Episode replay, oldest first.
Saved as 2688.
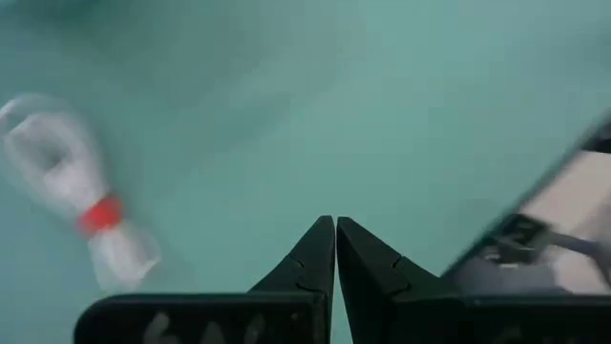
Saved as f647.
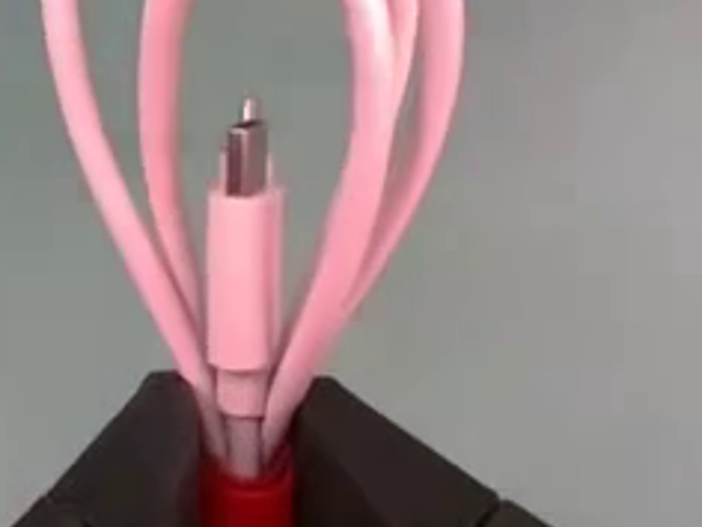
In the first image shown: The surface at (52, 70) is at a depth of 0.190 m.
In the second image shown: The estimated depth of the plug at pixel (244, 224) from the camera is 0.097 m.
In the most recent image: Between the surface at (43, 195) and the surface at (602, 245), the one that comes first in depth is the surface at (43, 195).
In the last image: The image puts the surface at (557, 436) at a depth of 0.231 m.
